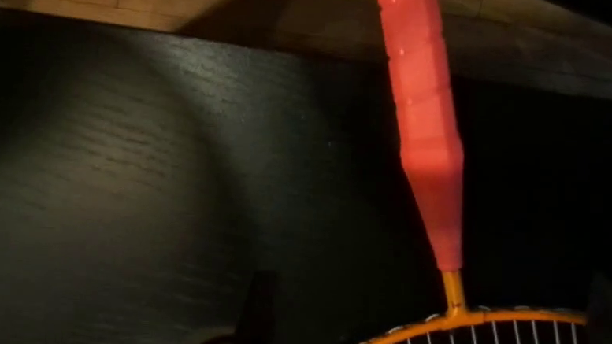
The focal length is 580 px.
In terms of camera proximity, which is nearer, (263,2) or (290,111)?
(290,111)

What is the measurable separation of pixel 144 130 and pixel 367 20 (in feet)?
2.53

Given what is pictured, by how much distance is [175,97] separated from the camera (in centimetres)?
27.6

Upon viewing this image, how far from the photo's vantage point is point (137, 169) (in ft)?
0.93

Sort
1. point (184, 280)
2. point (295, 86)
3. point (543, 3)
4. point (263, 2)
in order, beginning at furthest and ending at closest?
point (263, 2), point (543, 3), point (184, 280), point (295, 86)

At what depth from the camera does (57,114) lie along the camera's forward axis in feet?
0.93

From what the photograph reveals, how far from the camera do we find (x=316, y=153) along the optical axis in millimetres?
273

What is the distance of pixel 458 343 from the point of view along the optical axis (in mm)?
277

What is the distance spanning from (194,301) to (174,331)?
2.0 cm

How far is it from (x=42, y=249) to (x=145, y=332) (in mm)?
66

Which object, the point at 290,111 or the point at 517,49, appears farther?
the point at 517,49

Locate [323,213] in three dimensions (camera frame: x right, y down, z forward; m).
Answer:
(0.008, 0.020, 0.277)

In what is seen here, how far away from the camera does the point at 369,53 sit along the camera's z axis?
1001mm

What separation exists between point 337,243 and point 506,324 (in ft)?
0.30

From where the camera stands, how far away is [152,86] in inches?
10.88

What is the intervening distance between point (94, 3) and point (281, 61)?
883 millimetres

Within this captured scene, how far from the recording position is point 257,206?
280mm

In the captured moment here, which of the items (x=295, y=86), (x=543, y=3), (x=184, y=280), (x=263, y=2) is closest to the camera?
(x=295, y=86)

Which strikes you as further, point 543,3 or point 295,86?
point 543,3

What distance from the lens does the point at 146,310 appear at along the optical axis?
0.969 ft

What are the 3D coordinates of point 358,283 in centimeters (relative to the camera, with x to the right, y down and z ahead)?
(2.6, 5.5, 28.1)

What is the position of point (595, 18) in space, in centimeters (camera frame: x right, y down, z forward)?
(42.2, -22.2, 84.5)

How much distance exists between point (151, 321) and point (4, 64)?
14.2cm
